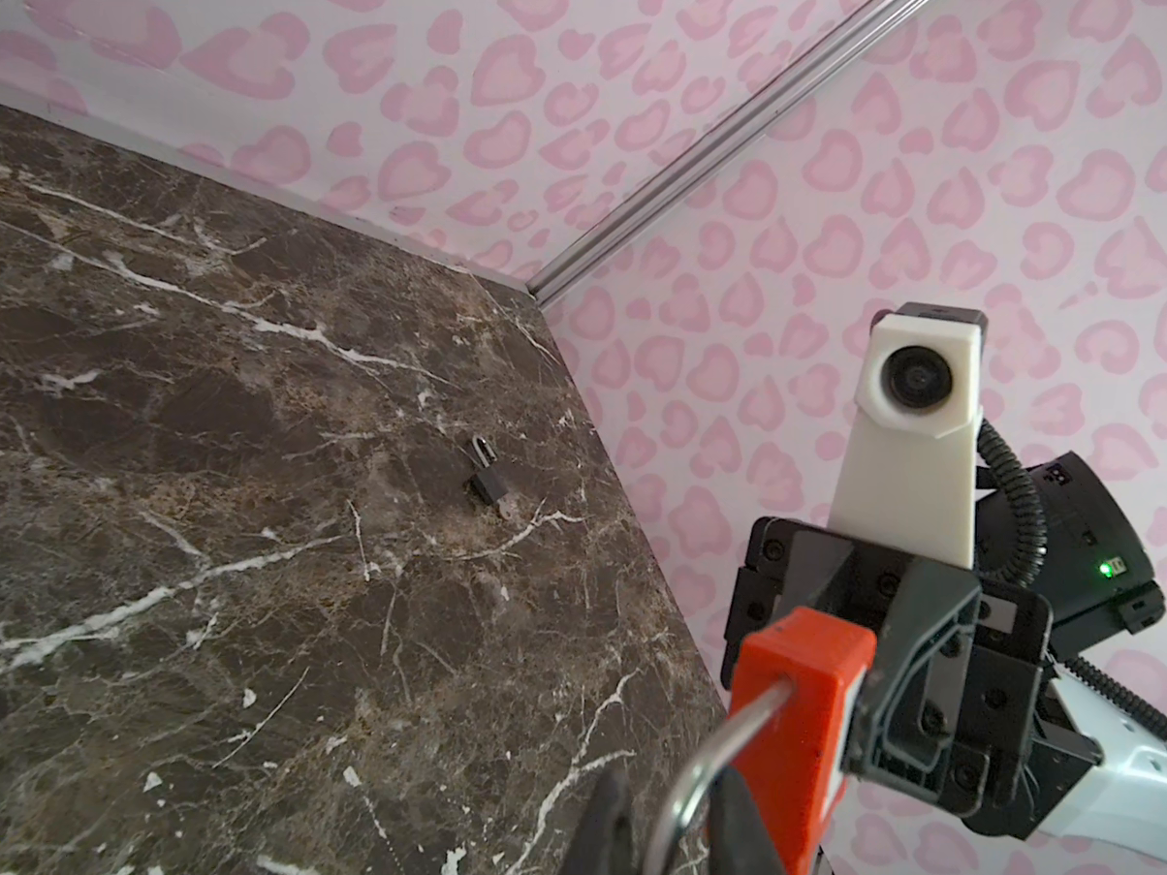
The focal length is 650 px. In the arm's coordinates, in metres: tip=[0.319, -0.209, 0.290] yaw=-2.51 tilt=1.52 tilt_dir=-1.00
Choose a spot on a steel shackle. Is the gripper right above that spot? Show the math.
Steel shackle: pixel (752, 714)
Spot straight below the gripper: below the picture
Offset right in the picture ≈ 0.014 m
Offset up in the picture ≈ 0.019 m
Picture right, in the arm's axes = (cos(yaw), sin(yaw)) = (cos(-2.51), sin(-2.51)) = (-0.807, -0.590)
Picture up, in the arm's axes = (-sin(yaw), cos(yaw)) = (0.590, -0.807)
Move = offset right × picture right + offset up × picture up = 0.014 × (-0.807, -0.590) + 0.019 × (0.590, -0.807) = (0.000, -0.024) m
New position = tip + move = (0.319, -0.209) + (0.000, -0.024) = (0.319, -0.233) m
Distance to move = √(0.000² + (-0.024)²) = 0.024 m
Lined up (within 0.02 m)? 0.024 ≥ 0.02, so no
